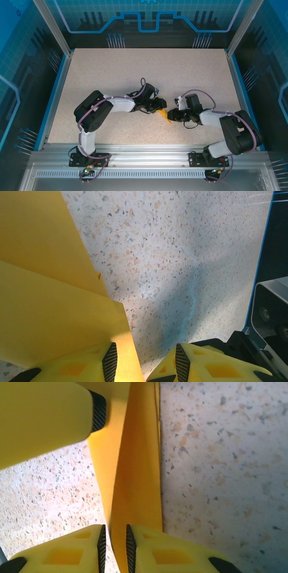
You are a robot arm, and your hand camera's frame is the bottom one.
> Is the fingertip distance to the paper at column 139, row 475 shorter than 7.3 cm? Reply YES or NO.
YES
